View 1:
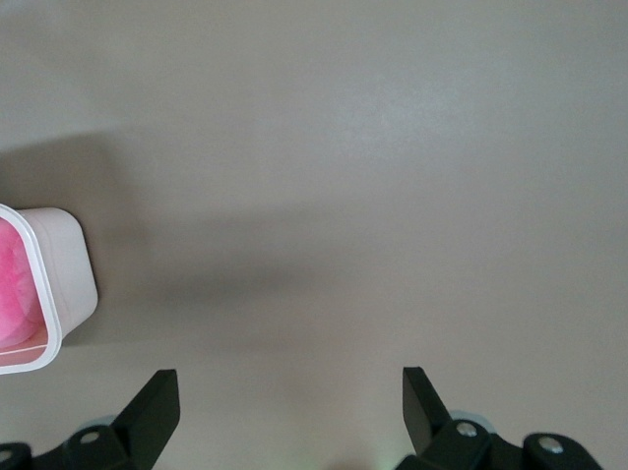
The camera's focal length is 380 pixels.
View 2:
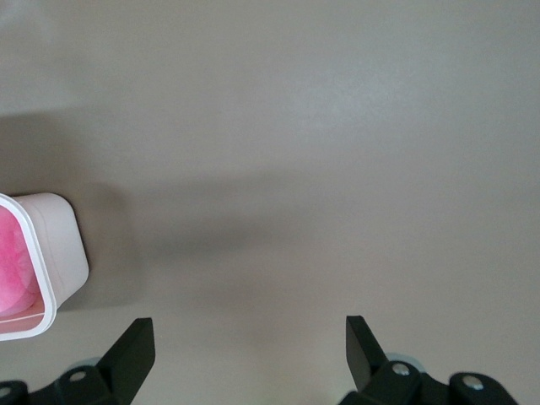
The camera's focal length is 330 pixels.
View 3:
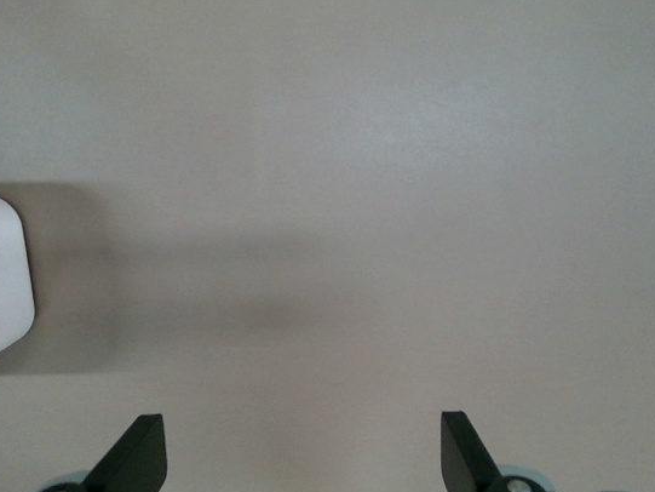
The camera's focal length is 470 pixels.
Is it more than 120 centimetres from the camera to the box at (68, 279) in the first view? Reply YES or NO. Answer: NO
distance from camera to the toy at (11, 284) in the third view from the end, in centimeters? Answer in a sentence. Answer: As far as I can tell, the toy at (11, 284) in the third view from the end is 53 centimetres from the camera.
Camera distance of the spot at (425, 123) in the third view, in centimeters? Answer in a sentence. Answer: As far as I can tell, the spot at (425, 123) in the third view is 58 centimetres from the camera.
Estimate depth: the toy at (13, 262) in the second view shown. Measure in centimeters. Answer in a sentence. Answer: As far as I can tell, the toy at (13, 262) in the second view shown is 52 centimetres from the camera.
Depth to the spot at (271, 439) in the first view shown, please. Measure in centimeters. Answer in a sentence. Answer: The distance between the lens and the spot at (271, 439) in the first view shown is 69 centimetres.
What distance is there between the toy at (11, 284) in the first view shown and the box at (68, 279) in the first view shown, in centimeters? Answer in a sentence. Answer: Measured point to point, the toy at (11, 284) in the first view shown and the box at (68, 279) in the first view shown are 7 centimetres apart.
